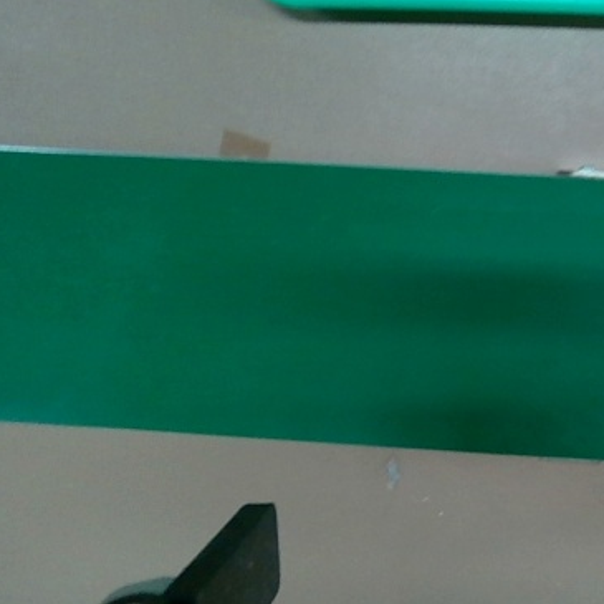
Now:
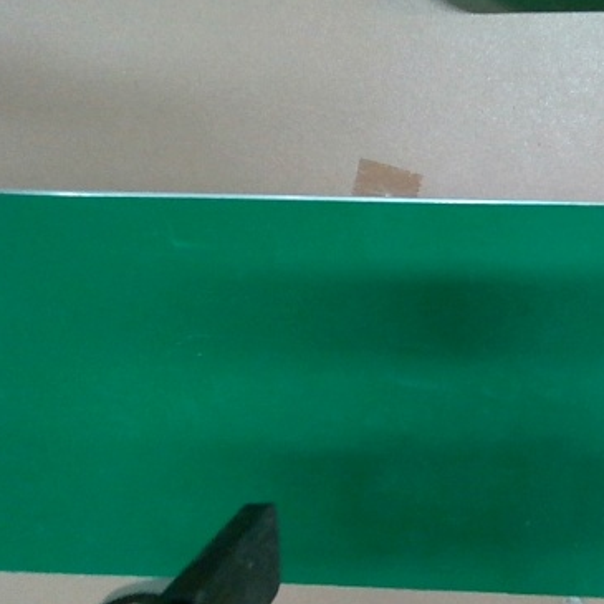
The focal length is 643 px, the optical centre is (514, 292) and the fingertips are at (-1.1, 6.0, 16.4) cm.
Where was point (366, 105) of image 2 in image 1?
[226, 89]
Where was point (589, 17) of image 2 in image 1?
[391, 28]
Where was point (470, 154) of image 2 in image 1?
[306, 128]
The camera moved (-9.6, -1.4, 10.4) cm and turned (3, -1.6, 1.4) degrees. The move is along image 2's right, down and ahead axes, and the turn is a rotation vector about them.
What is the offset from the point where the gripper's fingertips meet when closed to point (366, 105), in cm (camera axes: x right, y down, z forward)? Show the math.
Match in image 1: (226, 89)
Lens distortion: small
Without the rotation = (226, 89) rotated by (-3, 1.6, -1.4) degrees = (247, 134)
Disparity in x = 247 - 366 = -119 px
Pixels from centre = 247 - 514 = -267 px
Depth = (focal length * move right - pixels from centre * move ahead) / disparity = (643 * (-9.6) - (-267) * 10.4) / (-119) = (-6172.8 - (-2776.8)) / (-119) = -3396 / (-119) = 28.5 cm
Right of the camera = (x - centre x) * depth / focal length = (366 - 514) * 28.5 / 643 = -6.6 cm
Down from the camera = (y - centre y) * depth / focal length = (105 - 292) * 28.5 / 643 = -8.3 cm
Offset = (right, down, depth) - fingertips = (-6.6, -8.3, 28.5) - (-1.1, 6.0, 16.4) = (-5.5, -14.3, 12.1) cm
If I closed now, would that point be between the fingertips? no
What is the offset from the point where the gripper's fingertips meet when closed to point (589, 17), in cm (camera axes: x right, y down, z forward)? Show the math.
Match in image 1: (391, 28)
Lens distortion: small
Without the rotation = (391, 28) rotated by (-3, 1.6, -1.4) degrees = (406, 71)
Disparity in x = 406 - 589 = -183 px
Pixels from centre = 406 - 514 = -108 px
Depth = (focal length * move right - pixels from centre * move ahead) / disparity = (643 * (-9.6) - (-108) * 10.4) / (-183) = (-6172.8 - (-1123.2)) / (-183) = -5049.6 / (-183) = 27.6 cm
Right of the camera = (x - centre x) * depth / focal length = (589 - 514) * 27.6 / 643 = 3.2 cm
Down from the camera = (y - centre y) * depth / focal length = (17 - 292) * 27.6 / 643 = -11.8 cm
Offset = (right, down, depth) - fingertips = (3.2, -11.8, 27.6) - (-1.1, 6.0, 16.4) = (4.3, -17.8, 11.2) cm
If I closed now, would that point be between the fingertips? no
